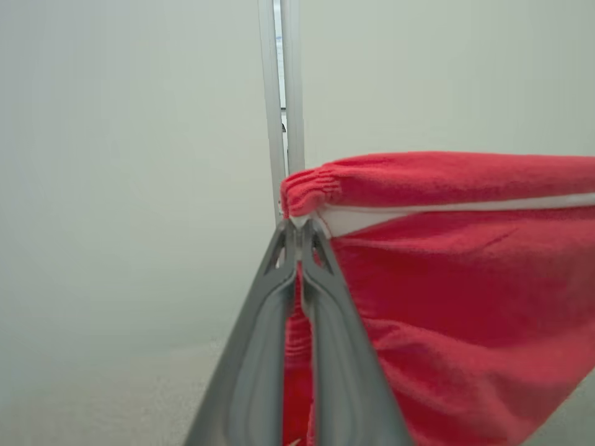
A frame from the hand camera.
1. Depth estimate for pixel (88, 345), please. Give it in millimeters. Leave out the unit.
683
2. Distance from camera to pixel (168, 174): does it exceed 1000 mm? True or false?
False.
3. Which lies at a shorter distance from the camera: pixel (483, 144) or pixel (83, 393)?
pixel (83, 393)
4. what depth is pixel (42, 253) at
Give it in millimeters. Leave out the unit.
608
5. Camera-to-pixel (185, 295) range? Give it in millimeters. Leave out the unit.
709
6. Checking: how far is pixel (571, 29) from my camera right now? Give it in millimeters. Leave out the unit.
752
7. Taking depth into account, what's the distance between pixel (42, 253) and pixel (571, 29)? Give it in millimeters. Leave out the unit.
1391
